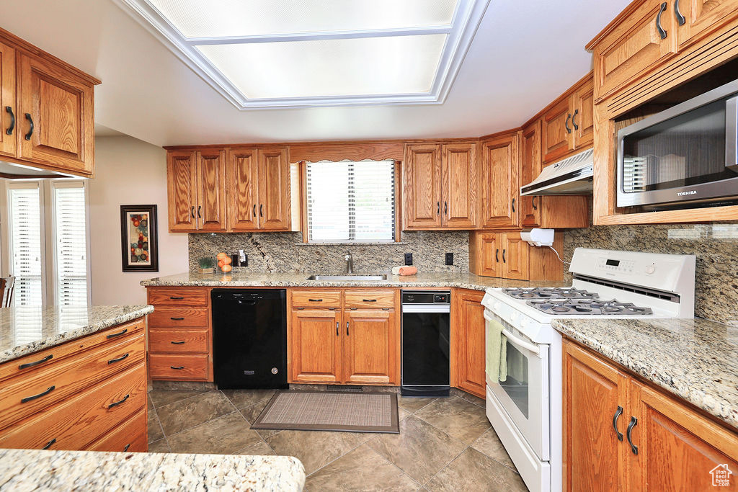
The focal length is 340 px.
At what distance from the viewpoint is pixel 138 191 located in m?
3.53

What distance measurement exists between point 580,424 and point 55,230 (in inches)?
187

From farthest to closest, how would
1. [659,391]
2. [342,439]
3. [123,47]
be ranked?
[342,439] > [123,47] > [659,391]

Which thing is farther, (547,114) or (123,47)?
(547,114)

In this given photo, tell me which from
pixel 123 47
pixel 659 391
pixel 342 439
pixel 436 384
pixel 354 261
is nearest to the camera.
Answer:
pixel 659 391

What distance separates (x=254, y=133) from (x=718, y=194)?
2.89m

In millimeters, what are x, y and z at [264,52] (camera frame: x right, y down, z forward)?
(-558, -1039, 1799)

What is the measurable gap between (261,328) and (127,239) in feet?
6.44

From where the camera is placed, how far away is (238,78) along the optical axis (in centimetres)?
205

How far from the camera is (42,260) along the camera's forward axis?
3469 millimetres

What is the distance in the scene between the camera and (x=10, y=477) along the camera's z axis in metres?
0.53

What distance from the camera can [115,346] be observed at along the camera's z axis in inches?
64.8

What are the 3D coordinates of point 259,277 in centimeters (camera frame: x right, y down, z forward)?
(-101, 29, 309)

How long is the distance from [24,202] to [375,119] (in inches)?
147

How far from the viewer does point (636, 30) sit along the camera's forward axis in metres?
1.36

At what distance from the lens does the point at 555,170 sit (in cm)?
213

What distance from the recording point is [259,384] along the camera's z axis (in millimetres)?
2854

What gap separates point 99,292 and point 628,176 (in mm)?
4580

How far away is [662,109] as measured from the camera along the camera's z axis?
144 cm

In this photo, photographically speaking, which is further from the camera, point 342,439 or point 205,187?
point 205,187

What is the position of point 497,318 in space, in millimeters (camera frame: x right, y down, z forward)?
(799, 448, 2086)

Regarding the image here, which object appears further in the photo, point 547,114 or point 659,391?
point 547,114

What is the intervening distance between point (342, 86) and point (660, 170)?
1725 mm
